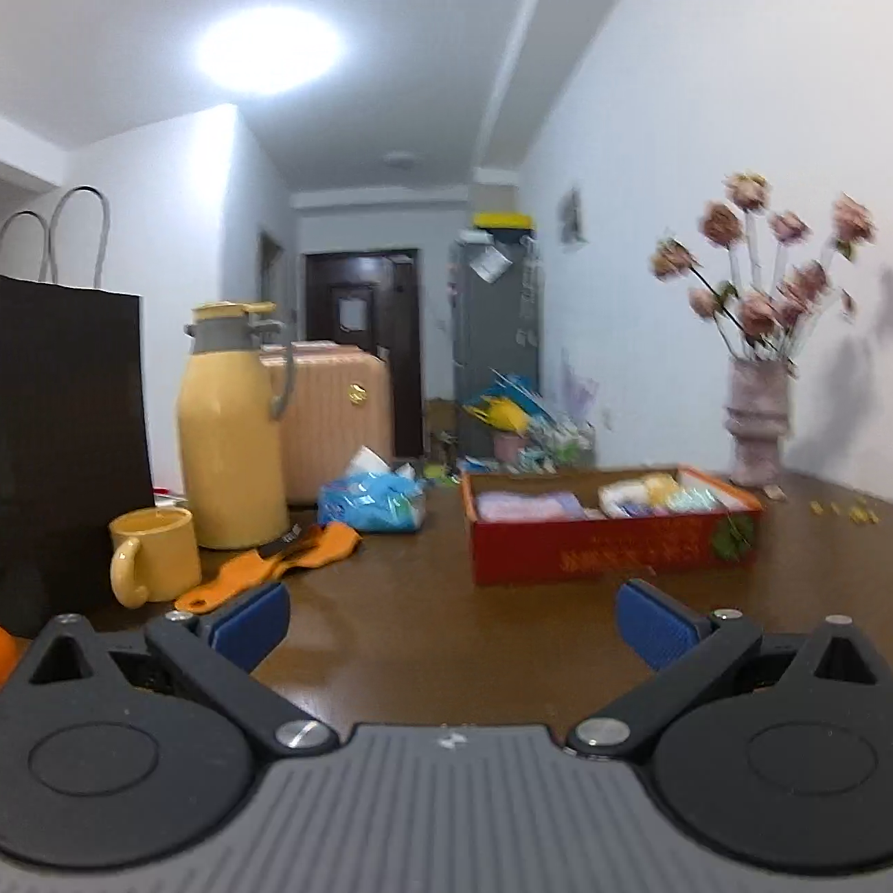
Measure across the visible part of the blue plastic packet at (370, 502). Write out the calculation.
Physical span ≈ 14.4 cm
Opposite edges: (317, 502), (424, 502)
Apparent span = 424 − 317 = 107 px
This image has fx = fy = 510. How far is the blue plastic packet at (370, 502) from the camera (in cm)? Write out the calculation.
Distance = focal length × physical span / apparent span = 510 × 14.4 / 107 = 68.6 cm
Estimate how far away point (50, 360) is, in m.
0.36
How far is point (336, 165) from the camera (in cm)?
376.4
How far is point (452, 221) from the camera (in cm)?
477.8
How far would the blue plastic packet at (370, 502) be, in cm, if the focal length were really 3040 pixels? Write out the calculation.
Distance = focal length × physical span / apparent span = 3040 × 14.4 / 107 = 409.1 cm
